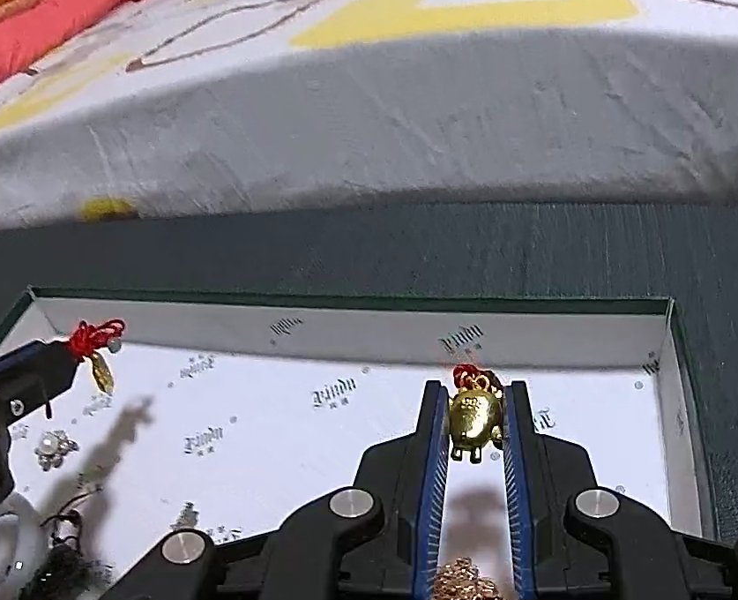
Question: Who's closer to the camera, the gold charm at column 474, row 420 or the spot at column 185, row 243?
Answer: The gold charm at column 474, row 420

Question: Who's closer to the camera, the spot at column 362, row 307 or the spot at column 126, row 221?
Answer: The spot at column 362, row 307

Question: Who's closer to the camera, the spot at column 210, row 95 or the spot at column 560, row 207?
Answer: The spot at column 560, row 207

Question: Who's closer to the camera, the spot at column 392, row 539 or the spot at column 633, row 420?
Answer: The spot at column 392, row 539

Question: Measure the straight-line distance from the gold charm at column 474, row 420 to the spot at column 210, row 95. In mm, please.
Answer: Roughly 352 mm

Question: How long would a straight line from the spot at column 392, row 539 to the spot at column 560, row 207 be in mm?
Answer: Roughly 274 mm

